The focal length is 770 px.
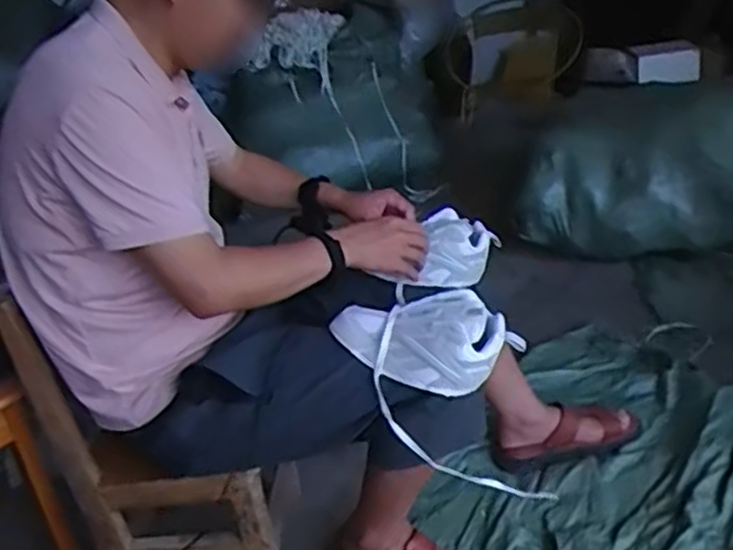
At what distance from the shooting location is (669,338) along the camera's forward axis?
2238 millimetres

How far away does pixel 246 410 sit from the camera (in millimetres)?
1394

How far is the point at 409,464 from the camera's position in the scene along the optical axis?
133.9 centimetres

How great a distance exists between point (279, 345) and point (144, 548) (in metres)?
0.545

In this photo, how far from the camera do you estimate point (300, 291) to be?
57.43 inches

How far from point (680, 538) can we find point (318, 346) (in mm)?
717

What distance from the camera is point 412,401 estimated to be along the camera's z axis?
1.225 m

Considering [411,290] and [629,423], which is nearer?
[411,290]

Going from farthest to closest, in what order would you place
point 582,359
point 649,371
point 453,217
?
point 582,359 → point 649,371 → point 453,217

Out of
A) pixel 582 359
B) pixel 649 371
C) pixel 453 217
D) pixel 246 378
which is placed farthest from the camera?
pixel 582 359

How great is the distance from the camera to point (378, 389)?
122.3 cm

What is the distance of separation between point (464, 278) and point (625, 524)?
55.8 centimetres

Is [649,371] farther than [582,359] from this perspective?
No

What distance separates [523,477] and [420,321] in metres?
0.715

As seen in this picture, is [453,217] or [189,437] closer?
[189,437]

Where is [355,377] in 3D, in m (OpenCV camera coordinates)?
(-0.018, 0.169, 1.268)

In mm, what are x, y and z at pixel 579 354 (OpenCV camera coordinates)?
(652, 243, 2353)

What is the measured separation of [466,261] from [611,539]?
0.586m

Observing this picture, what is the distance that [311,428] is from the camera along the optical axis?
1.369 m

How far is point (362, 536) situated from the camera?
1.497 m

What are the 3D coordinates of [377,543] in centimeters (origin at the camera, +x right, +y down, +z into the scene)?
(2.1, 51.7, 148.0)

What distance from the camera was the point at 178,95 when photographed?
1862mm

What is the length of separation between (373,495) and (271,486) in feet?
1.847
